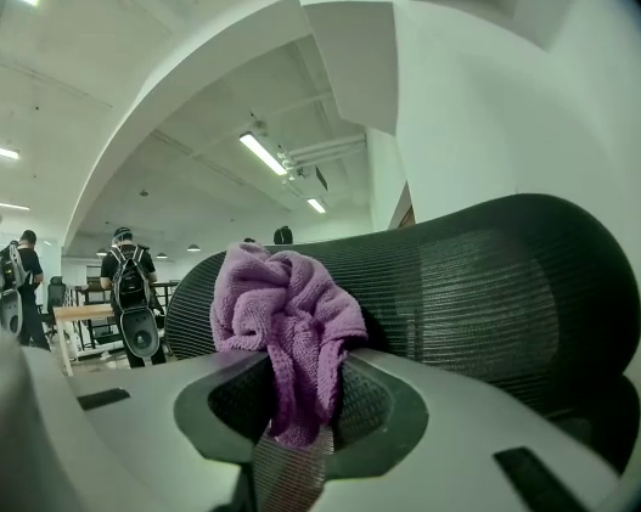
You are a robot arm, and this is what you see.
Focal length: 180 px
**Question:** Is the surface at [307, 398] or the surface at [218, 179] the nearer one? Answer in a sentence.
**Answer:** I'd say the surface at [307, 398].

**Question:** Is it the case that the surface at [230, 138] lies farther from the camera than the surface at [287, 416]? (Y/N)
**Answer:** Y

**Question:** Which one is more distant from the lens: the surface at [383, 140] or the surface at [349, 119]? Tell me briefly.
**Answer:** Farther: the surface at [383, 140]

